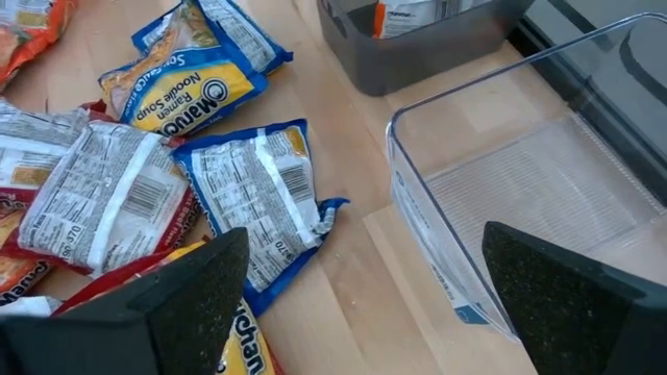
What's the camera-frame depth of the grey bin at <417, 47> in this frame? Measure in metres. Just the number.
0.303
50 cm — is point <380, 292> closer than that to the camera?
yes
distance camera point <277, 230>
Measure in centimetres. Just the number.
24.7
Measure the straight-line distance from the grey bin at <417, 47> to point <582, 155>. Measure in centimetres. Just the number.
18.6
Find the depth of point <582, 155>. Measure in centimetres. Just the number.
31.5
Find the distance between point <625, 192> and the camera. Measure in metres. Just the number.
0.299
